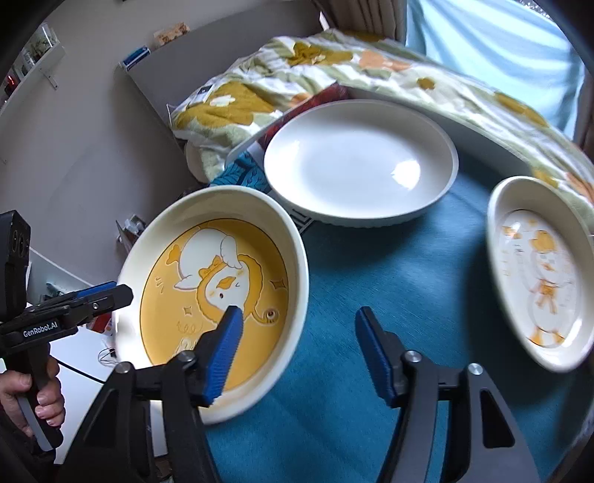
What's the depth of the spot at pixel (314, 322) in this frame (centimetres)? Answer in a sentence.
In this image, the depth of the spot at pixel (314, 322) is roughly 15.5 centimetres.
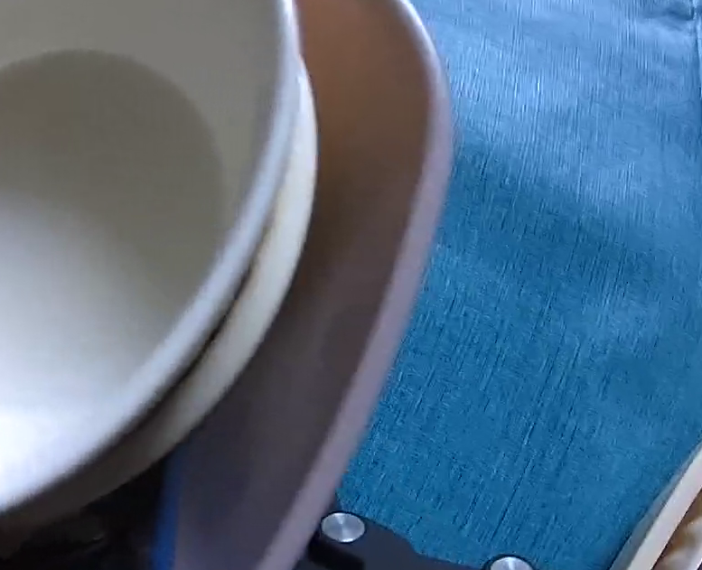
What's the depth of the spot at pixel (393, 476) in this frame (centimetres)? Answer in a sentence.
In this image, the depth of the spot at pixel (393, 476) is roughly 12.5 centimetres.
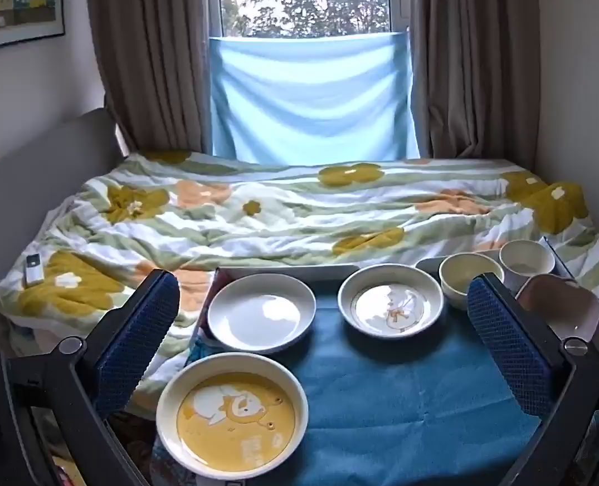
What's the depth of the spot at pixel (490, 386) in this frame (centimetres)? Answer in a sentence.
In this image, the depth of the spot at pixel (490, 386) is roughly 40.6 centimetres.
